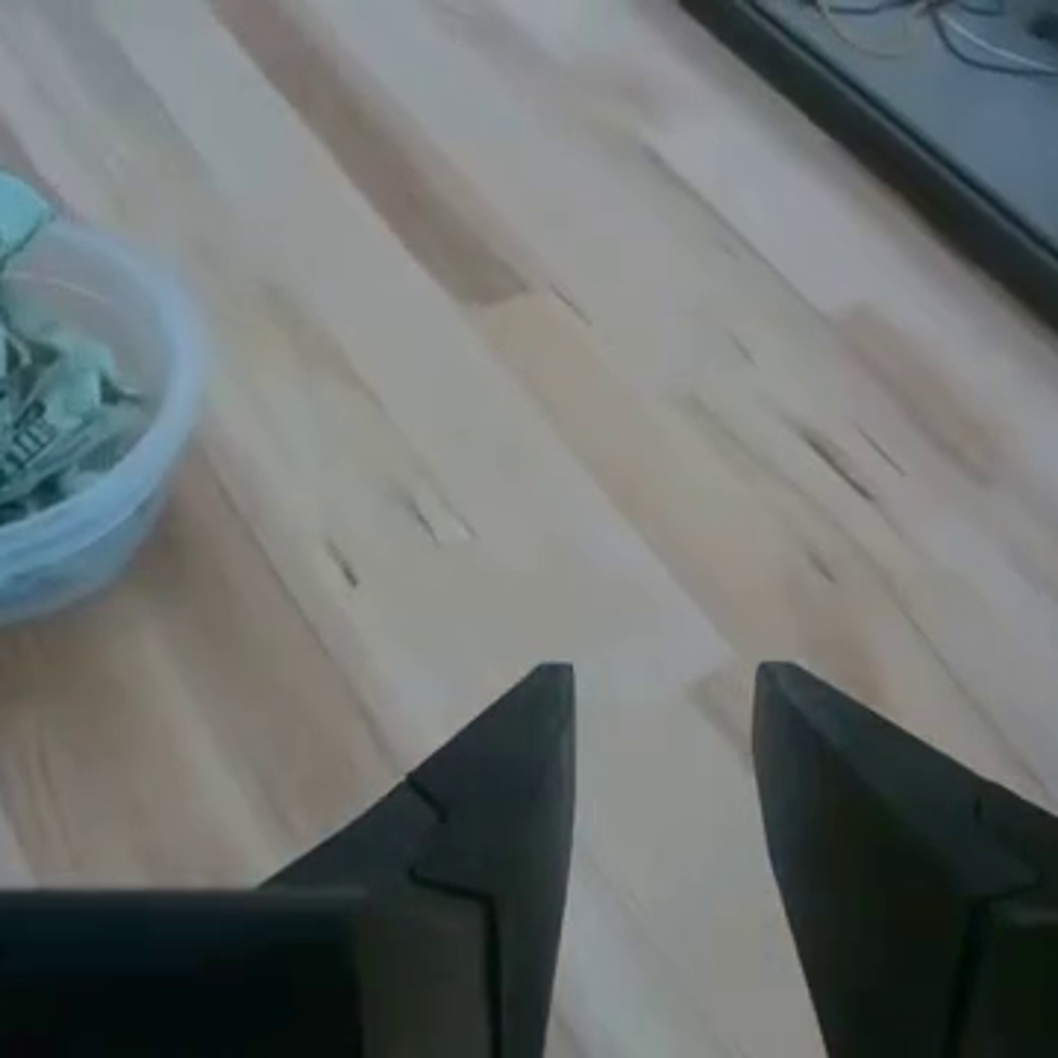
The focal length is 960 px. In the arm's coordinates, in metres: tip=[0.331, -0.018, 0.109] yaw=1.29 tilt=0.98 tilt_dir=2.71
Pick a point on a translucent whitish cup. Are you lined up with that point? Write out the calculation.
Translucent whitish cup: pixel (16, 571)
Where the gripper would land if lowered straight down: (496, 939)
Error right in the picture ≈ -0.107 m
Error up in the picture ≈ 0.056 m
Picture right, in the arm's axes = (cos(yaw), sin(yaw)) = (cos(1.29), sin(1.29)) = (0.277, 0.961)
Picture up, in the arm's axes = (-sin(yaw), cos(yaw)) = (-0.961, 0.277)
Move = error right * picture right + error up * picture up = -0.107 * (0.277, 0.961) + 0.056 * (-0.961, 0.277) = (-0.083, -0.087) m
New position = tip + move = (0.331, -0.018) + (-0.083, -0.087) = (0.248, -0.105) m
Length of the move = sqrt((-0.083)^2 + (-0.087)^2) = 0.120 m
Lined up (within 0.02 m)? 0.120 >= 0.02, so no
